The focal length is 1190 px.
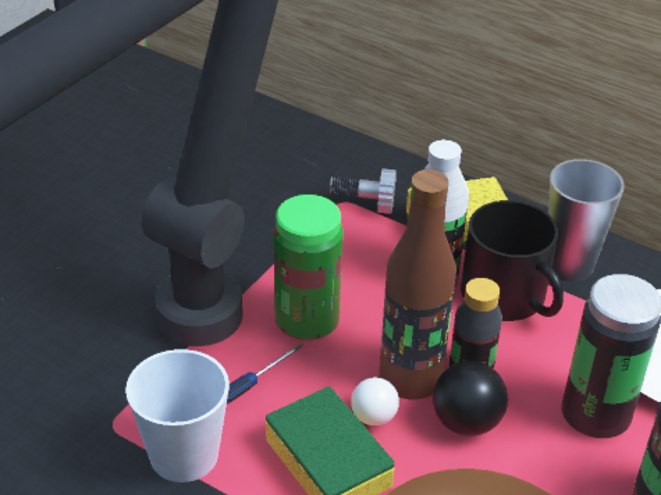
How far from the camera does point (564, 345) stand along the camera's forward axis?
1.147m

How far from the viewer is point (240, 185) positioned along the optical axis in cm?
132.5

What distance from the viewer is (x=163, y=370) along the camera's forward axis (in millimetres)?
1011

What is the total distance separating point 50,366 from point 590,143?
740 millimetres

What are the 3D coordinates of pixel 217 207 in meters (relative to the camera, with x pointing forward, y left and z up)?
(1.050, 0.099, 0.035)

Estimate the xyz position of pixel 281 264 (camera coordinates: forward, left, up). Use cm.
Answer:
(108.7, 4.5, -1.6)

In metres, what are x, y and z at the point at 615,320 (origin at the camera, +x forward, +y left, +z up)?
(0.963, -0.233, -0.059)

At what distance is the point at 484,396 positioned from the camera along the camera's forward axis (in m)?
1.016

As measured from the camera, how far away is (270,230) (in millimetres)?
1268

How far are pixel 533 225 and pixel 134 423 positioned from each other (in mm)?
437

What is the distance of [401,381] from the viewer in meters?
1.077

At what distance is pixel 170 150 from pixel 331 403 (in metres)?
0.454

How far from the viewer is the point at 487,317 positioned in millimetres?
1048

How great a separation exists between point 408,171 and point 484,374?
0.384m

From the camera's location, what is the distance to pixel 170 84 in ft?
4.840

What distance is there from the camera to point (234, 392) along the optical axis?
3.530 ft
